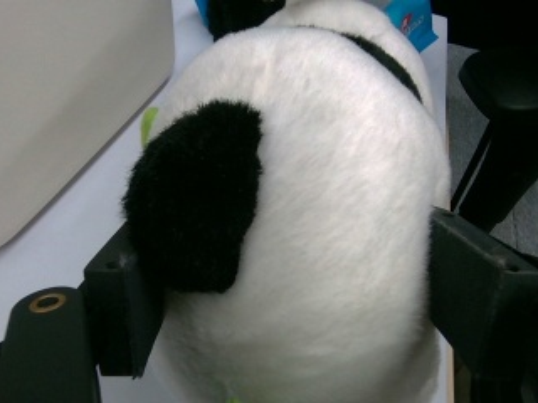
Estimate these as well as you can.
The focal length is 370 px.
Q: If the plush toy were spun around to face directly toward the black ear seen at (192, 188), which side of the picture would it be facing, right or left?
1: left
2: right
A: 1
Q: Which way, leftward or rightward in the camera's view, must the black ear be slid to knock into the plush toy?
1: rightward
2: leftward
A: 1
